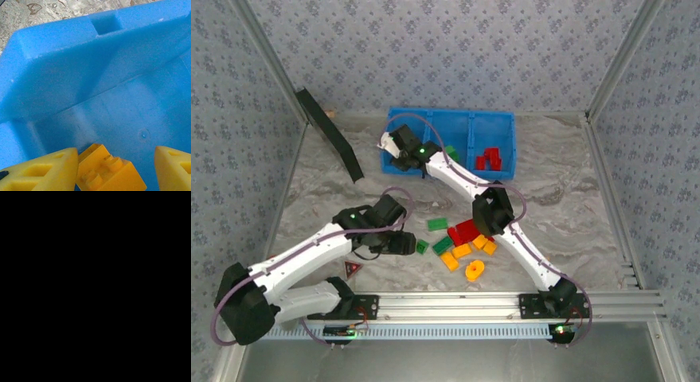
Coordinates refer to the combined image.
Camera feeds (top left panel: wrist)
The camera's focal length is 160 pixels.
the blue bin near (67, 52) left or right of hand	left
move to the orange brick near (106, 175) in tool frame	left: 0.6 cm, then down: 1.5 cm, then back: 0.3 cm
EE-frame vertical error the blue bin near (67, 52)	up: 6.3 cm
